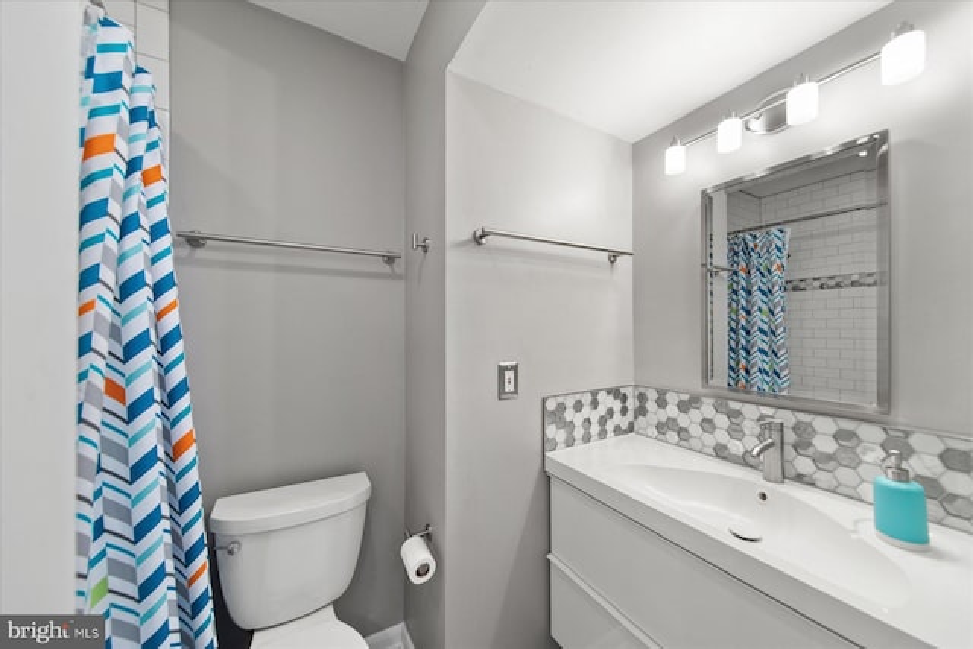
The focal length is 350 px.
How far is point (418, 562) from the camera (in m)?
1.077
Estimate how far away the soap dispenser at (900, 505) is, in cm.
75.9
